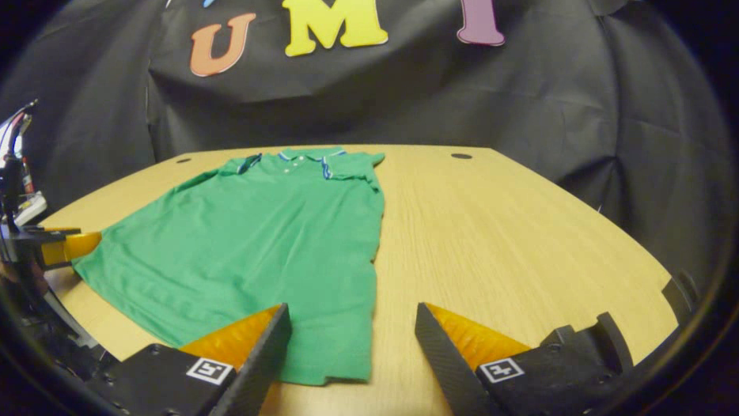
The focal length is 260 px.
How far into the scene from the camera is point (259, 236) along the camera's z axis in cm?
27.9

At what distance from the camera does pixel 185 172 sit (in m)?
0.542

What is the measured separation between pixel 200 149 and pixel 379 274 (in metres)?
1.020

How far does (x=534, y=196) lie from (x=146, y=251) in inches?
23.51

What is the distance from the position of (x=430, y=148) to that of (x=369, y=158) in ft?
0.787

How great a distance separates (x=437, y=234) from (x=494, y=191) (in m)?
0.186

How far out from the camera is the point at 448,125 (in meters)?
0.712

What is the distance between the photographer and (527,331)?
0.470 ft

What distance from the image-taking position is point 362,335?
0.495 ft

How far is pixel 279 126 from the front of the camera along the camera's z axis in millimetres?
794

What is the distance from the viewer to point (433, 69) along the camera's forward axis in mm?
621

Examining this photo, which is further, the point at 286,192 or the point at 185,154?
the point at 185,154

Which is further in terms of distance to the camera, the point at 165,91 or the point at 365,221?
the point at 165,91

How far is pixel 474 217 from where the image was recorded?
1.034 ft

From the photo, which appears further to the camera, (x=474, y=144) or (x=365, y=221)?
(x=474, y=144)

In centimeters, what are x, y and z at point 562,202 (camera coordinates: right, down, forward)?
(33.7, -0.7, 34.0)

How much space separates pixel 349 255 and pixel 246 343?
15.9 centimetres

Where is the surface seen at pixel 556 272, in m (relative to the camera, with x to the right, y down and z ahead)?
(0.196, 0.077, 0.199)

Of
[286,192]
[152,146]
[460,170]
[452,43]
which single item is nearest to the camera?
[286,192]

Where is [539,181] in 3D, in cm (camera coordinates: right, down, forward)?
(35.6, -5.9, 43.5)

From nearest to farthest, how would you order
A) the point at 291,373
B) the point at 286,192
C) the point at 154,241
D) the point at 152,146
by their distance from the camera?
the point at 291,373
the point at 154,241
the point at 286,192
the point at 152,146

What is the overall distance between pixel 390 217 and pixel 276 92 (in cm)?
69.5

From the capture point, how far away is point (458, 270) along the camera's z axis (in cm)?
22.3
